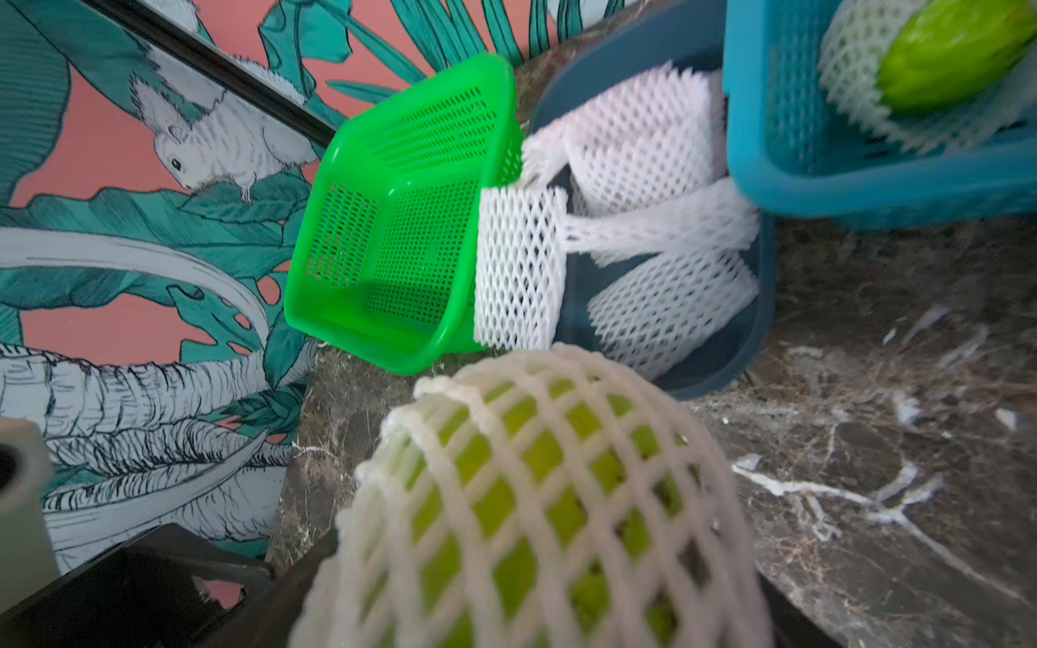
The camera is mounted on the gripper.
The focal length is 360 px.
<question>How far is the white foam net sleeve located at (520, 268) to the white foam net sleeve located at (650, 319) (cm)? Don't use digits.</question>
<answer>nine centimetres</answer>
